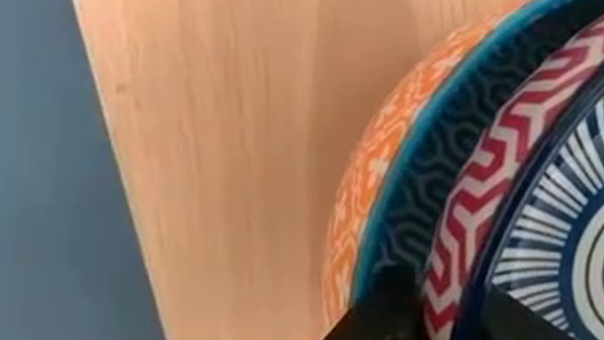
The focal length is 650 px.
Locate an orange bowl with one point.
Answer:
[372,162]

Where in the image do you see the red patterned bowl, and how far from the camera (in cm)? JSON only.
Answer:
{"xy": [452, 291], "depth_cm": 8.1}

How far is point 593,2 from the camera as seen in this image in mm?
99

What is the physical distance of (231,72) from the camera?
13.9 cm

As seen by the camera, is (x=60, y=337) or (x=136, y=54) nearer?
(x=136, y=54)

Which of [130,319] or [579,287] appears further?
[130,319]

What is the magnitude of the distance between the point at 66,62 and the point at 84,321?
70 millimetres

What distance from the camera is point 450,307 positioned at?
0.264 feet

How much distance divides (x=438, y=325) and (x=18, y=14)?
0.445 ft

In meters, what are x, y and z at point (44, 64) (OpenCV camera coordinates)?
(-0.064, -0.027, 0.171)

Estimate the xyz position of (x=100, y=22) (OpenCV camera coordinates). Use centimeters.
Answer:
(-3.9, -2.9, 13.2)

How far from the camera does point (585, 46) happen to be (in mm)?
85

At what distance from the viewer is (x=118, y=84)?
13.5cm

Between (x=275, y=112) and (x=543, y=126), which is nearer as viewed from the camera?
(x=543, y=126)

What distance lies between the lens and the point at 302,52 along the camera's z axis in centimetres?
14.1

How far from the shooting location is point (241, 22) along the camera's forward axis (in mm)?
137

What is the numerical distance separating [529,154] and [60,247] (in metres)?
0.14

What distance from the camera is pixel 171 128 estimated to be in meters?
0.14

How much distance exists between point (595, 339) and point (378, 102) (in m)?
0.07
